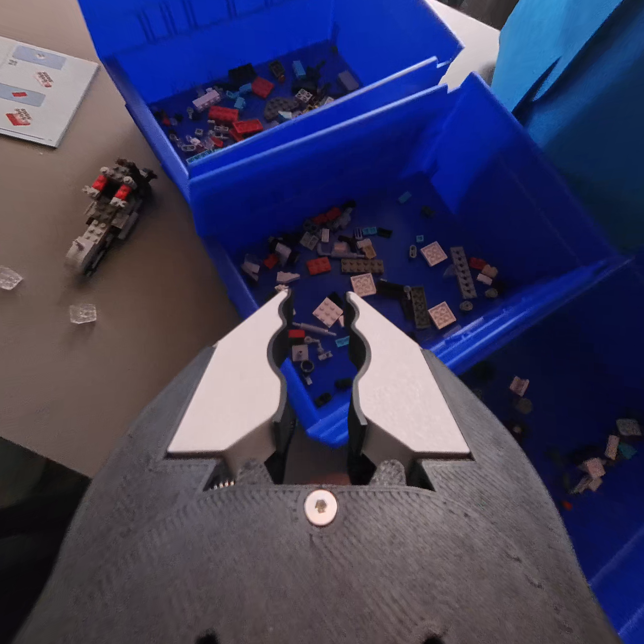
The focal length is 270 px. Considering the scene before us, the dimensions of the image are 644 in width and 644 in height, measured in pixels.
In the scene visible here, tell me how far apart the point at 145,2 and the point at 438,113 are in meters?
0.30

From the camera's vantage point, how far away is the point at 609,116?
0.20 m

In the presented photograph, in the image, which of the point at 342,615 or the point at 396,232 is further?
the point at 396,232

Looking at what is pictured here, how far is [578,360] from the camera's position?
0.31 meters

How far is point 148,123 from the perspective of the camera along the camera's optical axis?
0.856 feet

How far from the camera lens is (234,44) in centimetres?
32.1

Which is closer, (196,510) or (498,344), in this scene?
(196,510)

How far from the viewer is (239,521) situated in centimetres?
4.8

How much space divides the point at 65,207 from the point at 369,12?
400 mm

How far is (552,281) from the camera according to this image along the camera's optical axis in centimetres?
24.8

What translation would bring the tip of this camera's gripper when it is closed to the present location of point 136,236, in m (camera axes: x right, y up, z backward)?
(-0.197, 0.077, -0.136)

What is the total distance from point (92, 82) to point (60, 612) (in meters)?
0.49

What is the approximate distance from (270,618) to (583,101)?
0.33 meters

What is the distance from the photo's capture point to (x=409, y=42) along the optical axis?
11.24 inches

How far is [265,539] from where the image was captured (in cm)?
4.6

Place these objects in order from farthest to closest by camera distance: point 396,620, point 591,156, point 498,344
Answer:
1. point 591,156
2. point 498,344
3. point 396,620

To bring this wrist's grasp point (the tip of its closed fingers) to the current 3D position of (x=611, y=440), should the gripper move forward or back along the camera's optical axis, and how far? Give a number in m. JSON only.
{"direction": "forward", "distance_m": 0.131}

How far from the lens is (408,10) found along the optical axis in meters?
0.27

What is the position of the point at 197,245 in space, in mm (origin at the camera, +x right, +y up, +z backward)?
(-135, 84, -294)

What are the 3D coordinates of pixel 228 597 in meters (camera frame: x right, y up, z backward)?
(-0.014, -0.041, -0.040)

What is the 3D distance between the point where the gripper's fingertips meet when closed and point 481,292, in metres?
0.25

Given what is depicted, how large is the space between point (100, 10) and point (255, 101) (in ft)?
0.49

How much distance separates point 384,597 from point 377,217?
13.02 inches

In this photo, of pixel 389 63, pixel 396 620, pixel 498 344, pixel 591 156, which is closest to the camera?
pixel 396 620

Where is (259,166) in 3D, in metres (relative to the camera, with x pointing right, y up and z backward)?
(-0.049, 0.122, -0.211)

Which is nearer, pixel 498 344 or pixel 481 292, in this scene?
pixel 498 344

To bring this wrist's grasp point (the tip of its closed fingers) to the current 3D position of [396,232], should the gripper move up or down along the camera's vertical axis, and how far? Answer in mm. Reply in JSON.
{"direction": "up", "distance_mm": 92}
